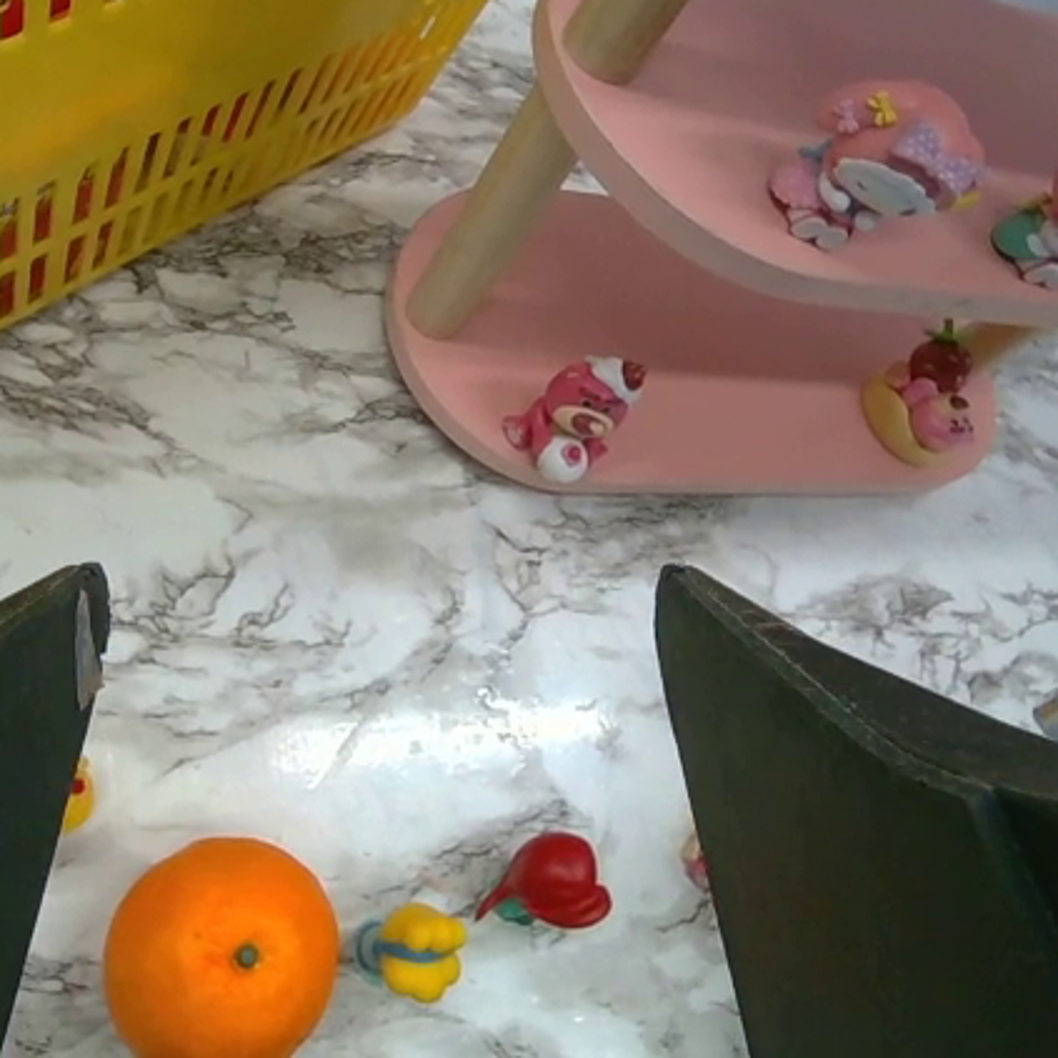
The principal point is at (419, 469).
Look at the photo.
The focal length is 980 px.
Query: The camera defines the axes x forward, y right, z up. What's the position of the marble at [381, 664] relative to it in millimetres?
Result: (426, -17, -84)
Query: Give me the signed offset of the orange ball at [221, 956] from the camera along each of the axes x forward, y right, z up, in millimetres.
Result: (296, -60, -148)
